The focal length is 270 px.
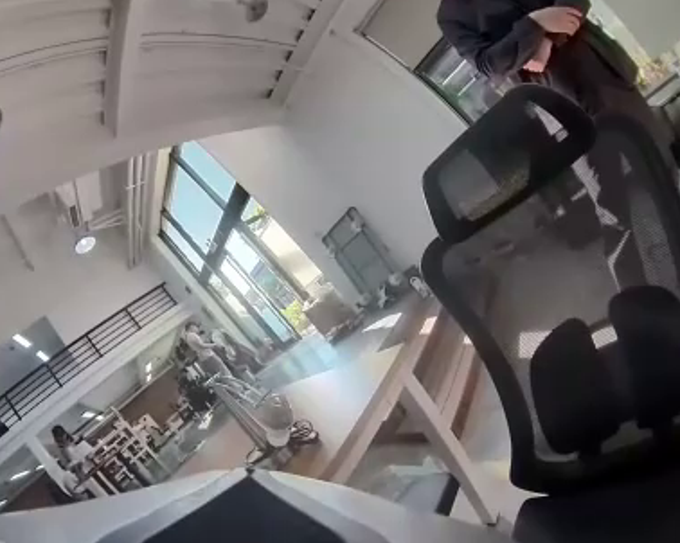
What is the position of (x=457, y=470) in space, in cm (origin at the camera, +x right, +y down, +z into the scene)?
(40.5, 57.6, 70.7)

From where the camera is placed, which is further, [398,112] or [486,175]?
[398,112]

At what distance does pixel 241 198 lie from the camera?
440.1 cm

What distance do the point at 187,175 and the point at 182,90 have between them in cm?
324.6

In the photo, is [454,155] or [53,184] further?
[53,184]

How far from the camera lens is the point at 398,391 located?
648 mm

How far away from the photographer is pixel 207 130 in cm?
221.1

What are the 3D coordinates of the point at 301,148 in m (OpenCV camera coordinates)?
(-0.400, -1.482, 3.224)

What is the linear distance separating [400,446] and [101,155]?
8.953 feet

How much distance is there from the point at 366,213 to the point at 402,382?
2739 millimetres

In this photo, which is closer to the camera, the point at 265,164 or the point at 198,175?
the point at 265,164

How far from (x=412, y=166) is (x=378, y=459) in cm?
260.4

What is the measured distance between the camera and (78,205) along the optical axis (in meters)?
3.675

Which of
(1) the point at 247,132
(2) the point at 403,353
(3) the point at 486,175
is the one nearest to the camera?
(3) the point at 486,175

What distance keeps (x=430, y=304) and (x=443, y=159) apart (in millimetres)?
2102

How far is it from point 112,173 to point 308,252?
441.8 cm

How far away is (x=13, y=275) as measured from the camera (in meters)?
3.225

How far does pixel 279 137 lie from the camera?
3.268 meters

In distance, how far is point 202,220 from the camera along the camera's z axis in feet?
16.788

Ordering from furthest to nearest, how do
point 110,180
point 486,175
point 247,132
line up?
point 110,180 > point 247,132 > point 486,175

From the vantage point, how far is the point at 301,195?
11.506 feet

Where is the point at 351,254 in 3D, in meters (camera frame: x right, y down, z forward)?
(0.147, -0.215, 3.515)

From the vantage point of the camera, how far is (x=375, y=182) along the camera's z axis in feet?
9.997
